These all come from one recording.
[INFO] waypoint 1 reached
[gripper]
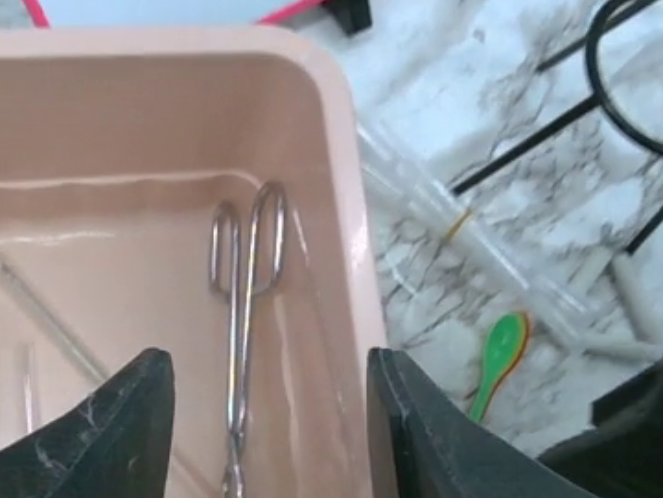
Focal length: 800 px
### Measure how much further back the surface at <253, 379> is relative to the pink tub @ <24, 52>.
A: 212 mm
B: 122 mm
B: 122 mm

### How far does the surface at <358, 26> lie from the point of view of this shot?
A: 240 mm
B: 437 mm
B: 437 mm

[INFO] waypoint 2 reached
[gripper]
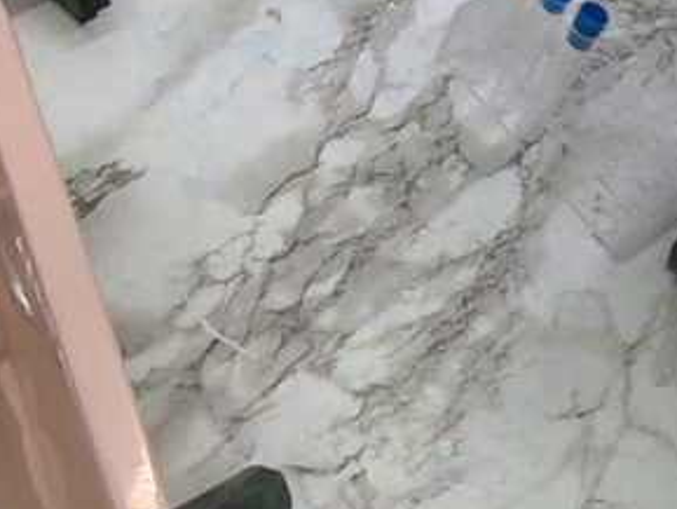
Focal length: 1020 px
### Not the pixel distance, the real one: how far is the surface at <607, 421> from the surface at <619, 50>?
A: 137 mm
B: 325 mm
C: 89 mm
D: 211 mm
D: 211 mm

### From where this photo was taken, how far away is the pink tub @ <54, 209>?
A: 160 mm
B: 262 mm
B: 262 mm

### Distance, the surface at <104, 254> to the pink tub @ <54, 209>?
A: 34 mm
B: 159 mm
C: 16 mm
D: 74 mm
B: 159 mm

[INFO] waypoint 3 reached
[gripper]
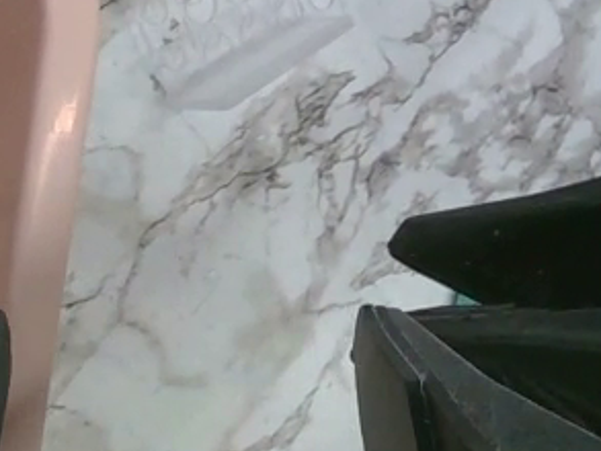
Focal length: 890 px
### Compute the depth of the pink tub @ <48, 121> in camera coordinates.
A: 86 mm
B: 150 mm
B: 150 mm

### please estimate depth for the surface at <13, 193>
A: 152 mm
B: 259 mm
A: 152 mm

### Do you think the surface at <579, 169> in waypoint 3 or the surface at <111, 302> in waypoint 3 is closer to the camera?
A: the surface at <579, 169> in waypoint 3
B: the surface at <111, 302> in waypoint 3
B: the surface at <111, 302> in waypoint 3

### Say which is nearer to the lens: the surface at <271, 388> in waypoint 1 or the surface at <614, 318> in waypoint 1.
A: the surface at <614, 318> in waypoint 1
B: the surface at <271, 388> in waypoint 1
B: the surface at <271, 388> in waypoint 1

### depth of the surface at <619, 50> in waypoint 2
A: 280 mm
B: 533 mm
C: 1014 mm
B: 533 mm

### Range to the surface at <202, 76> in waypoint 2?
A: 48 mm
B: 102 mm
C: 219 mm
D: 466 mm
D: 466 mm

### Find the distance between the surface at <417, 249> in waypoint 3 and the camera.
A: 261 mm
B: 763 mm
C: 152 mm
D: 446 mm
A: 261 mm

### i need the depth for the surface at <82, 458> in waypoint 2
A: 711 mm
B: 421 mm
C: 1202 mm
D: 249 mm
D: 249 mm

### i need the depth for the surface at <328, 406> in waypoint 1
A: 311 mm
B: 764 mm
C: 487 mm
A: 311 mm

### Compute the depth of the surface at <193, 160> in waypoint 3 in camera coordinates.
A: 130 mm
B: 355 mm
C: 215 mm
B: 355 mm

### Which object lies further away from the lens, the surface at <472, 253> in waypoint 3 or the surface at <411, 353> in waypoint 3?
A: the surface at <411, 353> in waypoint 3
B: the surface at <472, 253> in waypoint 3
B: the surface at <472, 253> in waypoint 3

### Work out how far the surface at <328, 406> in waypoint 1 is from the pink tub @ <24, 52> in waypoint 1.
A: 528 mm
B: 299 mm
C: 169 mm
C: 169 mm

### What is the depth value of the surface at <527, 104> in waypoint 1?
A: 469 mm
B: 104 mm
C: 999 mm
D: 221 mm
A: 469 mm

